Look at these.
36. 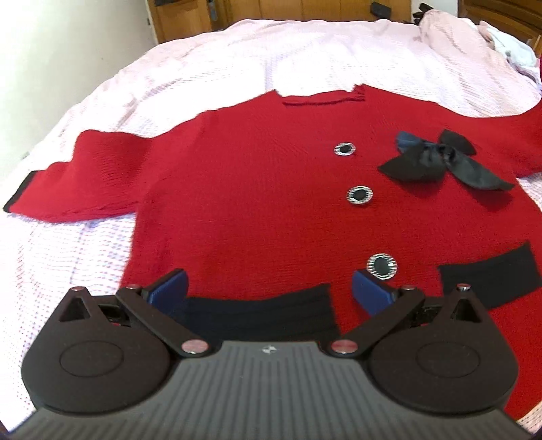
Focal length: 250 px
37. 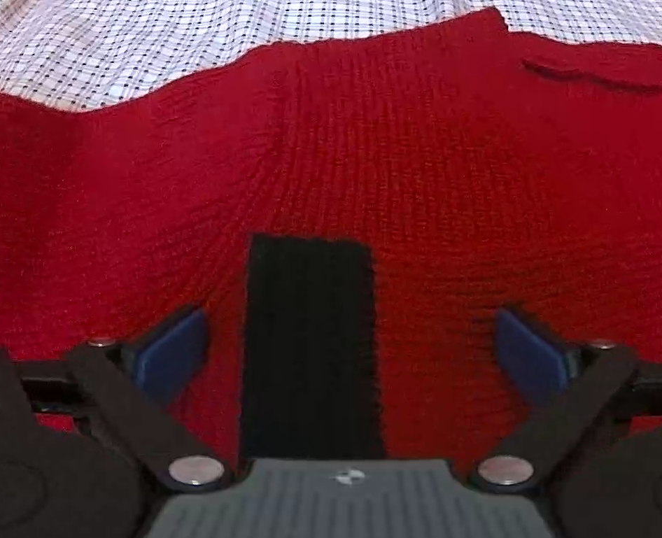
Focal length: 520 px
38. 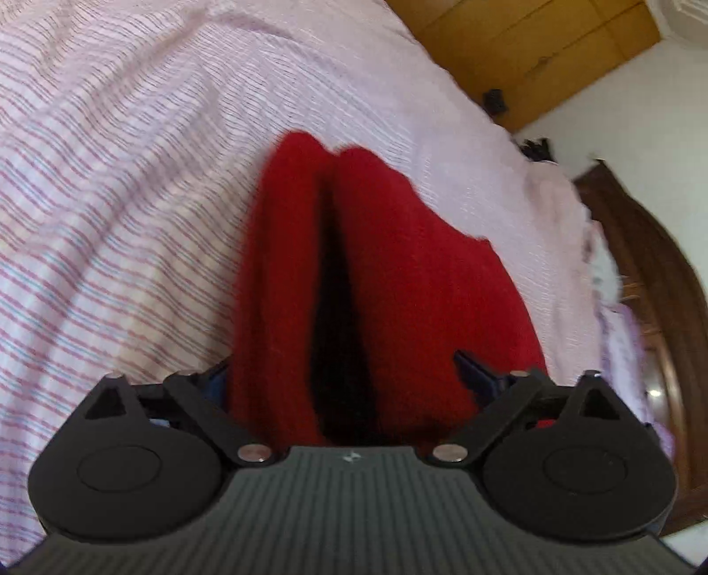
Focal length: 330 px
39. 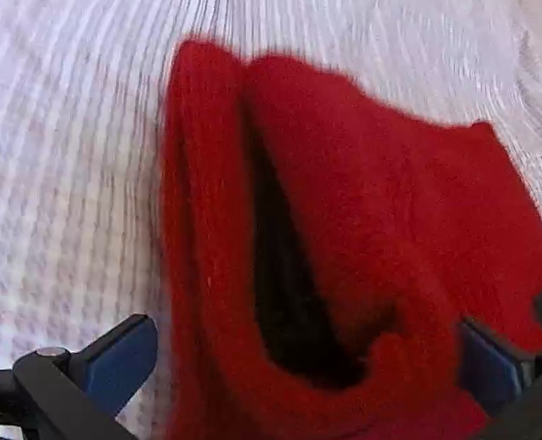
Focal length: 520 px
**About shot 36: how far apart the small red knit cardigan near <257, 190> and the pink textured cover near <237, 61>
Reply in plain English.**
The straight-line distance between the small red knit cardigan near <257, 190> and the pink textured cover near <237, 61> is 46.2 centimetres.

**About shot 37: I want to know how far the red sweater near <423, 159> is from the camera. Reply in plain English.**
From the lens, the red sweater near <423, 159> is about 18.5 centimetres away.

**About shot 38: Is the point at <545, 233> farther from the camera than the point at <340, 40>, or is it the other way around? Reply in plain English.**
Between the point at <545, 233> and the point at <340, 40>, the one lying at greater depth is the point at <545, 233>.

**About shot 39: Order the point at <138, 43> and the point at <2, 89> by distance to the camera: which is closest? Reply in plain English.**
Of the point at <138, 43> and the point at <2, 89>, the camera is closer to the point at <2, 89>.

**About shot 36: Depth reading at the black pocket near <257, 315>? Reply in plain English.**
The black pocket near <257, 315> sits 16.2 centimetres from the camera.

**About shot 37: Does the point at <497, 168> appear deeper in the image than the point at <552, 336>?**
yep

